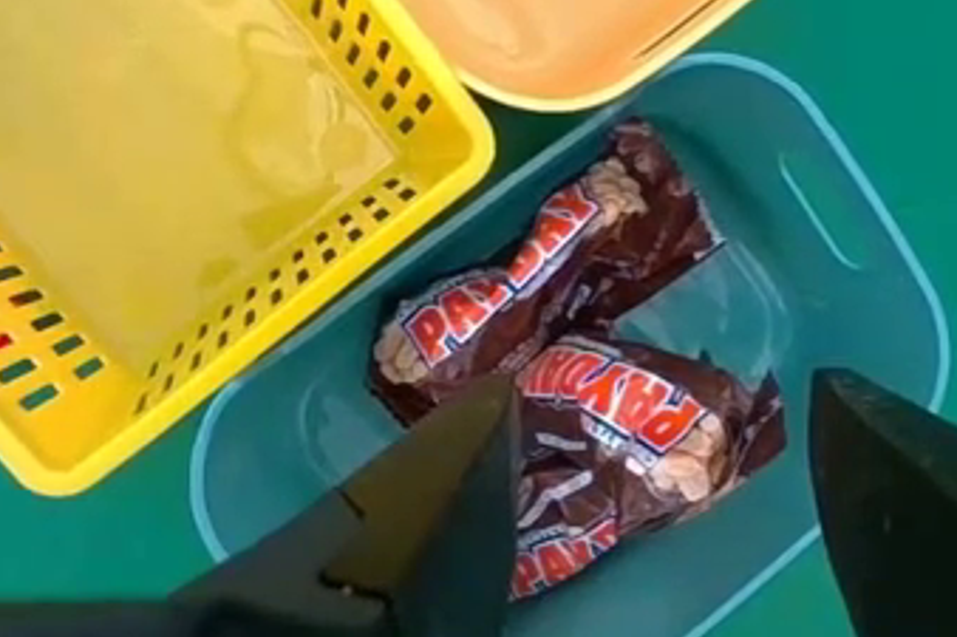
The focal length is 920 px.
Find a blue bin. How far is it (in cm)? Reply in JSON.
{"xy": [811, 298], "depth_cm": 24.5}
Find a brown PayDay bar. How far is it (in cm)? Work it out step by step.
Location: (621, 230)
Endpoints: (389, 409), (681, 176)
Apparent span = √((681 − 389)² + (409 − 176)²) = 374 px
Physical span ≈ 8.9 cm
Depth = focal length × physical span / apparent span = 920 × 8.9 / 374 = 21.9 cm
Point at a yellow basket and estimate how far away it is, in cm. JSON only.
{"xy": [60, 77], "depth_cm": 22.1}
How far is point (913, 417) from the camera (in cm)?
9.1
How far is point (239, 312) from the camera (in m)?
0.209
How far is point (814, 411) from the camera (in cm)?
10.6
